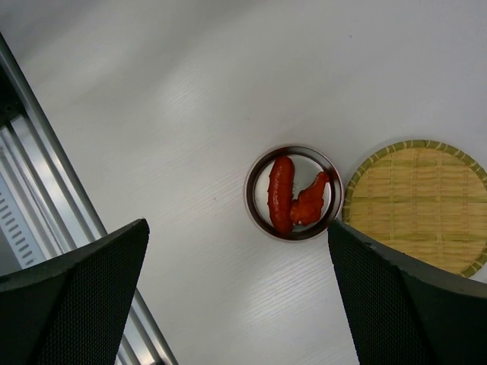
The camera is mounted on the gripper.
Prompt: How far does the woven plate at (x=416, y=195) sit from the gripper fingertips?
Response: 11.9 inches

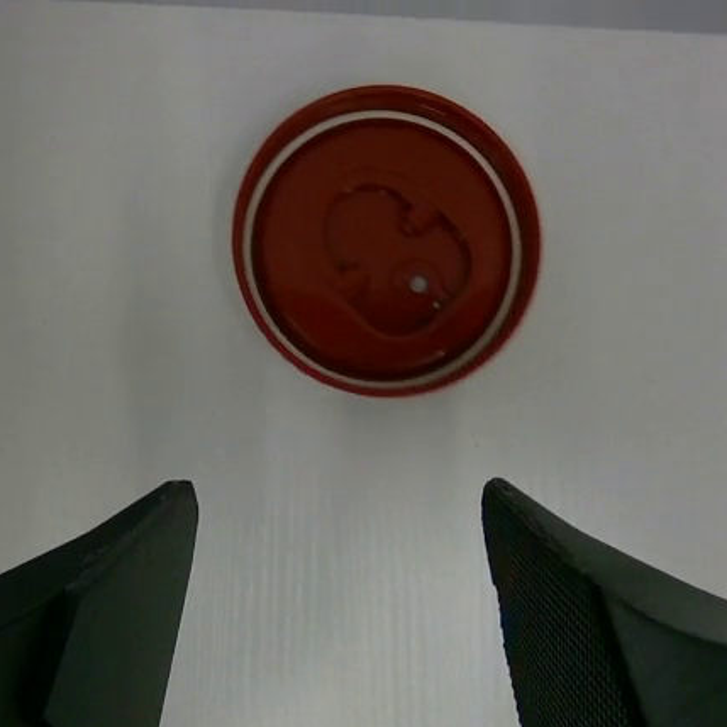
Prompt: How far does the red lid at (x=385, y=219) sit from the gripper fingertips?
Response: 5.5 inches

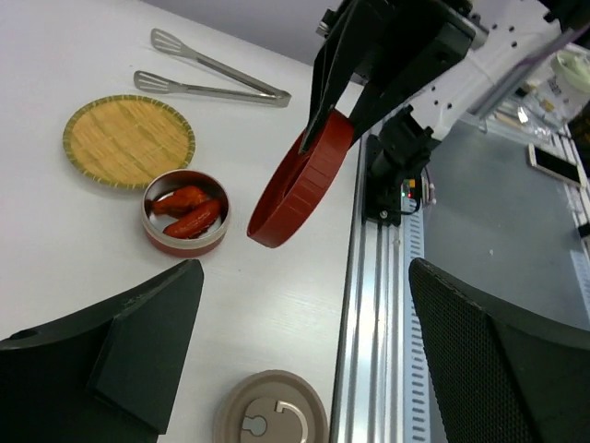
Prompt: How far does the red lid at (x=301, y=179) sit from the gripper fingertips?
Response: 3.4 inches

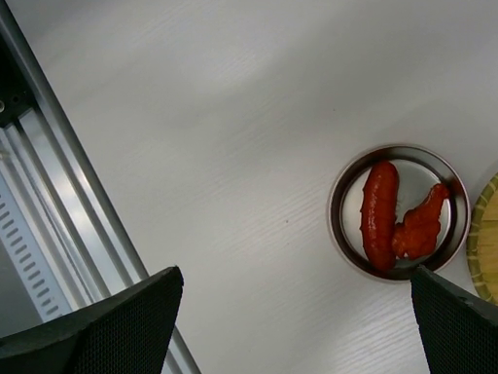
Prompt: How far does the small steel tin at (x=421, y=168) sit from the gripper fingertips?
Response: 9.0 inches

